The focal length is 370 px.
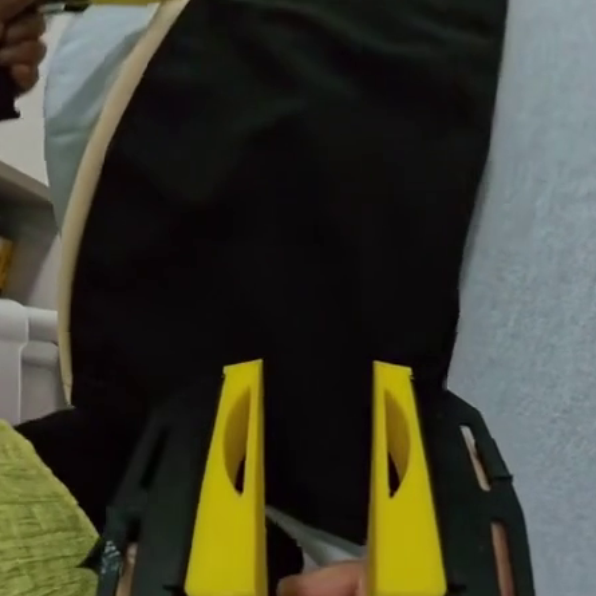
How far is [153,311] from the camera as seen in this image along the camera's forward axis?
10.67 inches

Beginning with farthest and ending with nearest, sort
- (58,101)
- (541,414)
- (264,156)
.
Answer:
(58,101) > (264,156) > (541,414)

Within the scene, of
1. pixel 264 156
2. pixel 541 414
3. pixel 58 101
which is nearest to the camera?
pixel 541 414

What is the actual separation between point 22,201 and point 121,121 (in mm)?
1723

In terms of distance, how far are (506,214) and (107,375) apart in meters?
0.331

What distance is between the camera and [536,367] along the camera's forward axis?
222mm

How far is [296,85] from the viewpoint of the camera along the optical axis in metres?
0.272

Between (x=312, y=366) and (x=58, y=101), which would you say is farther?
(x=58, y=101)

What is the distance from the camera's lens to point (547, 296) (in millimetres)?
230

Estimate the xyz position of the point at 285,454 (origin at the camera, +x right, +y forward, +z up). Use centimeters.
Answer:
(-0.9, 23.9, -10.6)

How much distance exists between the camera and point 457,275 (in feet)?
0.779

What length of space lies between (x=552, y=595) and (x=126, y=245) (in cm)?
43.4

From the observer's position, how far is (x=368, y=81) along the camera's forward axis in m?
0.263

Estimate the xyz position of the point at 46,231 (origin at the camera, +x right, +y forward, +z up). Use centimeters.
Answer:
(-116.0, 154.5, 36.4)

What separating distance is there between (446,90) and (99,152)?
281mm

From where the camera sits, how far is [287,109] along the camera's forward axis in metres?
0.269

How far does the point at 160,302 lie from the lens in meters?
0.270

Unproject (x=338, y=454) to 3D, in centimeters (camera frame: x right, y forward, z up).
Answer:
(2.6, 23.0, -10.2)

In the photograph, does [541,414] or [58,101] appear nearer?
[541,414]

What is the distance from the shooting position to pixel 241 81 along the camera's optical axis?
11.14 inches

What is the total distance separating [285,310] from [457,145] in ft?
0.556

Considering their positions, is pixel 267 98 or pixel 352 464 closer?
pixel 352 464
